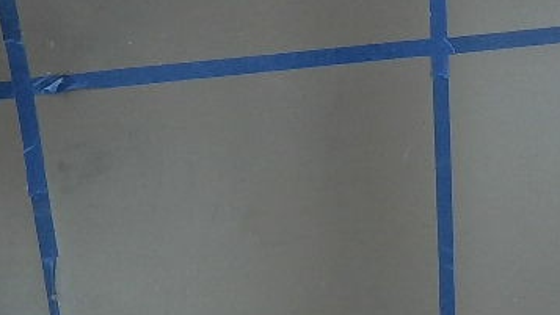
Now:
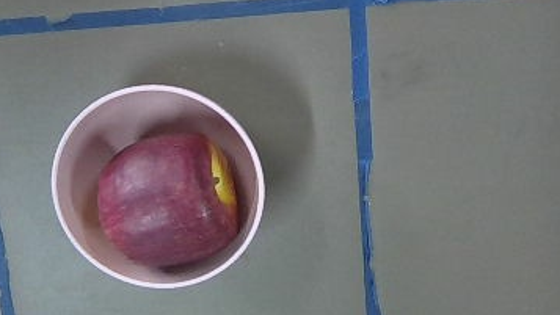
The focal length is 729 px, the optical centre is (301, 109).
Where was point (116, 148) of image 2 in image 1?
out of view
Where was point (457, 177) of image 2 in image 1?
[151, 270]
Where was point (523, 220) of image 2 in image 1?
[225, 308]
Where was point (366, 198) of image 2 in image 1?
[54, 297]
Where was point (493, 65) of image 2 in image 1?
[179, 152]
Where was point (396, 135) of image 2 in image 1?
[80, 230]
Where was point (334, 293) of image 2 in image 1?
out of view
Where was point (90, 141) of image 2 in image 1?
out of view
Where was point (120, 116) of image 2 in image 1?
out of view
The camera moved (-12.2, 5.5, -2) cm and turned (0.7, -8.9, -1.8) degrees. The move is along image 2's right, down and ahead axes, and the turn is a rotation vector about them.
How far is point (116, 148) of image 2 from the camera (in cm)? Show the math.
Match in image 1: out of view, so can't triangulate
Estimated depth ≈ 45.0 cm
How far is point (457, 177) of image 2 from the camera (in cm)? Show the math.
Match in image 1: (151, 270)
Lens distortion: small
Corrected for the turn = (151, 270) rotated by (-0.7, 8.9, 1.8) degrees = (261, 273)
Parallax in x = 261 - 457 = -196 px
Pixels from centre = 261 - 301 = -40 px
Depth = (focal length × move right - pixels from centre × move ahead) / parallax = (729 × (-12.2) - (-40) × (-2)) / (-196) = (-8893.8 - 80) / (-196) = -8973.8 / (-196) = 45.8 cm
